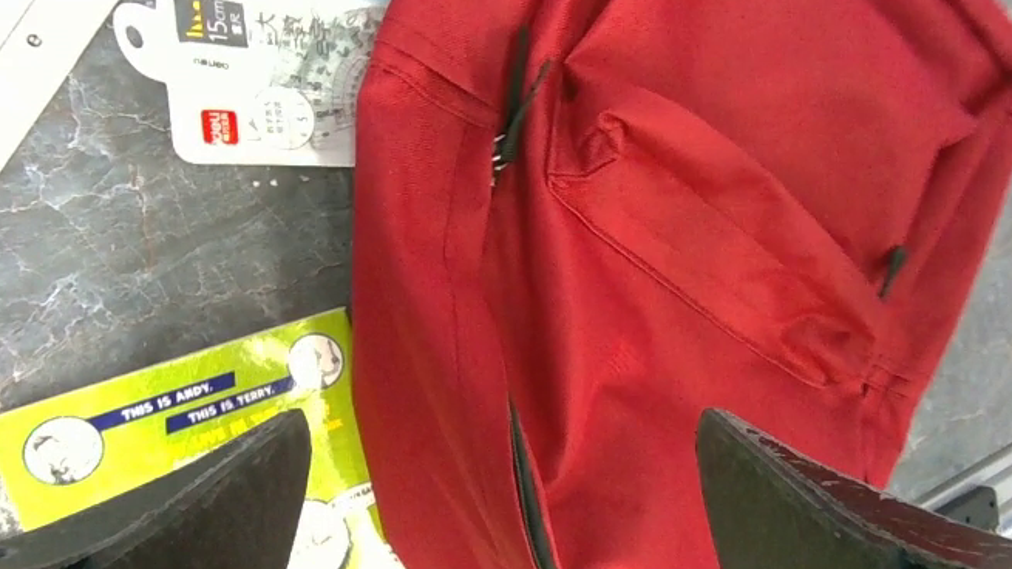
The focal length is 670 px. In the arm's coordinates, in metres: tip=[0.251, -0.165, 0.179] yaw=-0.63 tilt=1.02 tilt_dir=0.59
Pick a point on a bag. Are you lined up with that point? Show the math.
Bag: pixel (685, 156)
Going straight down, the gripper lands at: (335, 403)
Gap right in the picture ≈ 0.128 m
Gap up in the picture ≈ 0.102 m
Picture right, in the arm's axes = (cos(yaw), sin(yaw)) = (cos(-0.63), sin(-0.63)) = (0.808, -0.589)
Picture up, in the arm's axes = (-sin(yaw), cos(yaw)) = (0.589, 0.808)
Move = gap right × picture right + gap up × picture up = 0.128 × (0.808, -0.589) + 0.102 × (0.589, 0.808) = (0.164, 0.007) m
Target = tip + move = (0.251, -0.165) + (0.164, 0.007) = (0.415, -0.158) m
Length of the move = √(0.164² + 0.007²) = 0.164 m
Lined up (within 0.02 m)? 0.164 ≥ 0.02, so no
